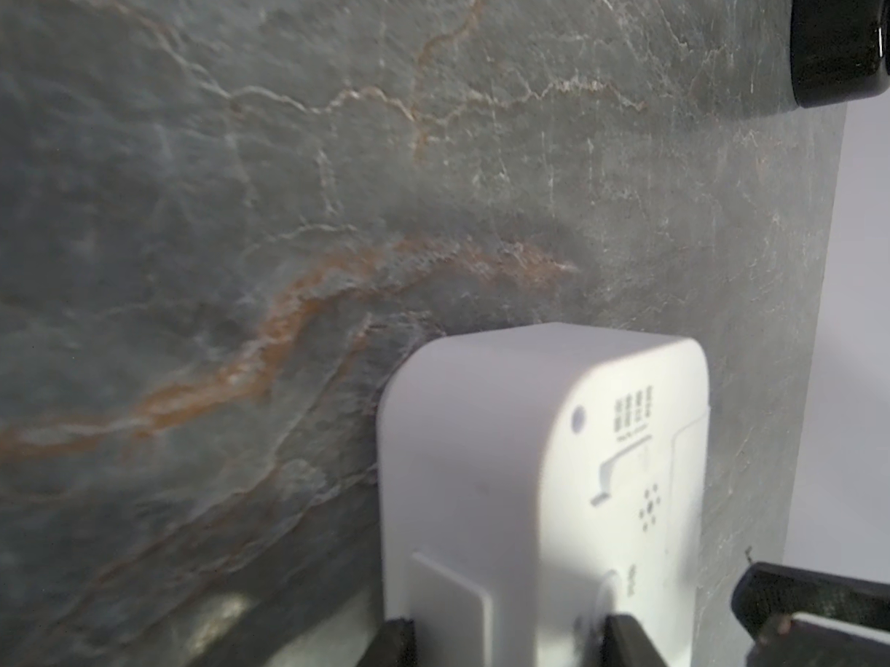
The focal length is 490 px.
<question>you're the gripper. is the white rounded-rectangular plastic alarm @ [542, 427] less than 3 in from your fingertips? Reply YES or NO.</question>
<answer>YES</answer>
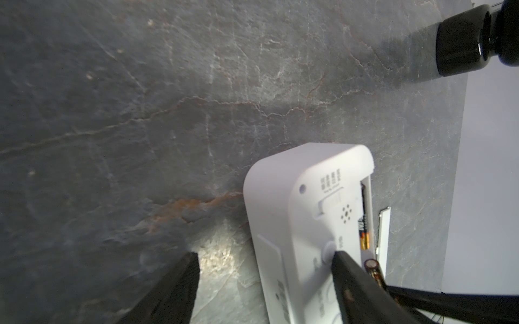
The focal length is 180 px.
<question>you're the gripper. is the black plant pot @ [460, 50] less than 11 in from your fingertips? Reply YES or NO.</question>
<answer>NO</answer>
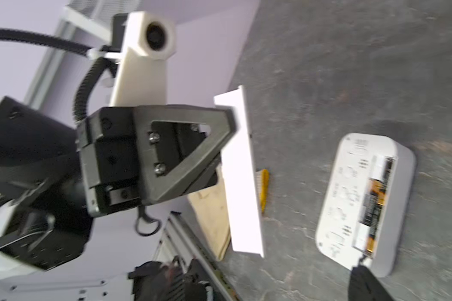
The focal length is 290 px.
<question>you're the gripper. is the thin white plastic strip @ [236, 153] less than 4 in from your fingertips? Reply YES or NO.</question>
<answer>YES</answer>
